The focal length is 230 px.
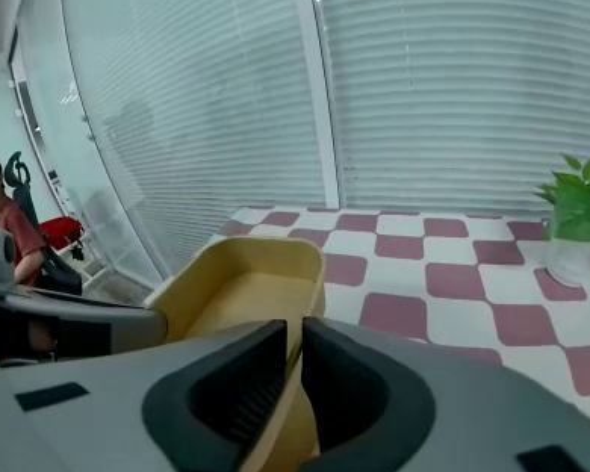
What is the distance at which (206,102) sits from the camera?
1.693 feet

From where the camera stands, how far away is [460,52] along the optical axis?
26.4cm

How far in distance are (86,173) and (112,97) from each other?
2.213 ft

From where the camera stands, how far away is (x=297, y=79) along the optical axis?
40.7cm

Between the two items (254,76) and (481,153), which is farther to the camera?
(254,76)

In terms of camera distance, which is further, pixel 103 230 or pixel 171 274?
pixel 103 230

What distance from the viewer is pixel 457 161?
1.236 feet

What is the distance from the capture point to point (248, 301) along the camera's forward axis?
17.9 centimetres

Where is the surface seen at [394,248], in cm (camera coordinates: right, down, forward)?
(16.8, 2.4, 37.3)

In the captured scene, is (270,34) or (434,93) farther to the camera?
(270,34)

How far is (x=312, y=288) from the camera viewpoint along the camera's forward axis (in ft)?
0.560

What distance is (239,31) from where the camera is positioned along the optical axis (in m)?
0.379

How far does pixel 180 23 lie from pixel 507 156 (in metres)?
0.819

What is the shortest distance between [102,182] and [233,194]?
3.034ft

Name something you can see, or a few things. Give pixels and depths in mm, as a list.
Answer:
- wall [481, 50]: 246 mm

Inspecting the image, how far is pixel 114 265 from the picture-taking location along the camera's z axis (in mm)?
1717

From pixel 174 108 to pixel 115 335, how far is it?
67.3cm

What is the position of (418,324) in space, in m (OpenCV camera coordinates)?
(0.148, 0.111, 0.254)
